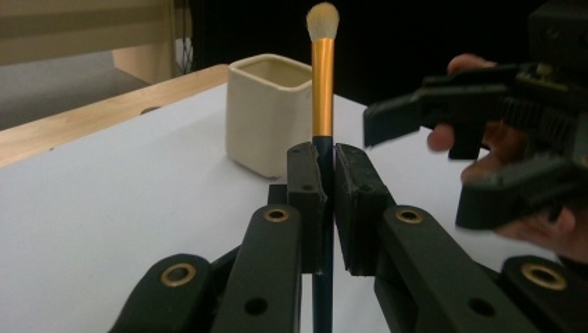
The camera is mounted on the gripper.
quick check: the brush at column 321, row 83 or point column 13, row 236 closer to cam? The brush at column 321, row 83 is closer.
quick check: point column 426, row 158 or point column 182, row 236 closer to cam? Point column 182, row 236 is closer.
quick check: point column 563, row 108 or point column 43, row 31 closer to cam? Point column 563, row 108 is closer.
